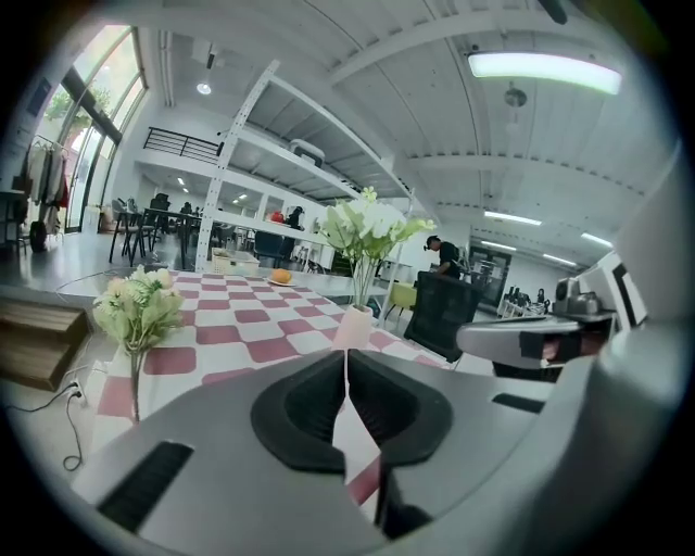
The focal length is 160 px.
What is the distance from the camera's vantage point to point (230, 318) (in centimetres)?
33.5

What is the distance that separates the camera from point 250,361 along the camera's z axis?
23.2 centimetres

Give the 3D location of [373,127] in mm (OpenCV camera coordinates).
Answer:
(376, -1964, 1773)

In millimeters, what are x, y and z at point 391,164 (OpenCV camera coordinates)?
(709, -1656, 2198)

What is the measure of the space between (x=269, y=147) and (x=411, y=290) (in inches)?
92.40

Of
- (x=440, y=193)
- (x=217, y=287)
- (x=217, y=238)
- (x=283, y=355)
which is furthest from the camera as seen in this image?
(x=440, y=193)

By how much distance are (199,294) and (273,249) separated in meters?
2.056

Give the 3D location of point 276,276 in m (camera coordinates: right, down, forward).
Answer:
(-0.311, 0.019, 0.706)

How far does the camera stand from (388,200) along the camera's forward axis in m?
2.285

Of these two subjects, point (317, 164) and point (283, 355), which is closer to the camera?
point (283, 355)

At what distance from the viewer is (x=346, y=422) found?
0.166m

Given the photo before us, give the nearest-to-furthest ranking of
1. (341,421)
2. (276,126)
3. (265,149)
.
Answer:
(341,421), (265,149), (276,126)

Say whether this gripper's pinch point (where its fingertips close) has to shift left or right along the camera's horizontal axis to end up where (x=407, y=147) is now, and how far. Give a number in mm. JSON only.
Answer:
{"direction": "right", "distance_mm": 1032}

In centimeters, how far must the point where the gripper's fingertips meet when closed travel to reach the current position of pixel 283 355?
22.7

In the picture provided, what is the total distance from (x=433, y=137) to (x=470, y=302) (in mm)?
2393

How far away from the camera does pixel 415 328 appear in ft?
4.221

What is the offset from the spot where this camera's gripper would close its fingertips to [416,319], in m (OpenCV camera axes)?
(0.593, 0.350, 1.179)

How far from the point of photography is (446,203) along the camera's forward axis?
379.7 centimetres

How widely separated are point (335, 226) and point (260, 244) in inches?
89.74

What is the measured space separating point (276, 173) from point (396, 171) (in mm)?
2132

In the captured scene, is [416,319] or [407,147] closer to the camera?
[416,319]

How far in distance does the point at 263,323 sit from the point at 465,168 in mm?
3209

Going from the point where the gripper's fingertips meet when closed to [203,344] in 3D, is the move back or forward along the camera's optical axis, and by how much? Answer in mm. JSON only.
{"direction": "forward", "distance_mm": 112}

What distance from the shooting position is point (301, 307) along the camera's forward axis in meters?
0.521

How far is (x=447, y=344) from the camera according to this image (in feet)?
3.498

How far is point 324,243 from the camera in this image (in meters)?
1.147
